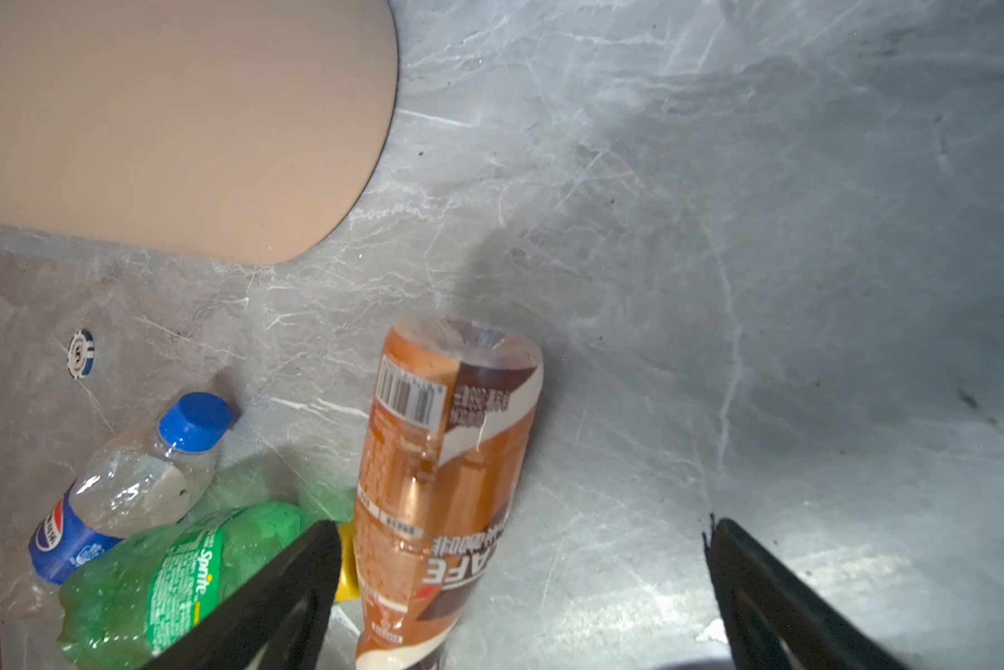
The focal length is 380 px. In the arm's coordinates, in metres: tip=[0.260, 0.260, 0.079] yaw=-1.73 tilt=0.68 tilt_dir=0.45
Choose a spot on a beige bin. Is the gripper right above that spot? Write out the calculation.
Beige bin: at (195, 121)
Spot straight below the gripper: (586, 466)
Offset right in the picture ~ -0.122 m
Offset up in the picture ~ 0.124 m
Picture right, in the arm's axes = (cos(yaw), sin(yaw)) = (cos(-1.73), sin(-1.73)) = (-0.159, -0.987)
Picture up, in the arm's axes = (-sin(yaw), cos(yaw)) = (0.987, -0.159)
Move = offset right * picture right + offset up * picture up = -0.122 * (-0.159, -0.987) + 0.124 * (0.987, -0.159) = (0.142, 0.101) m
New position = tip + move = (0.260, 0.260) + (0.142, 0.101) = (0.402, 0.361) m
Distance to move = sqrt(0.142**2 + 0.101**2) = 0.174 m
Lined up (within 0.02 m)? 0.174 >= 0.02, so no
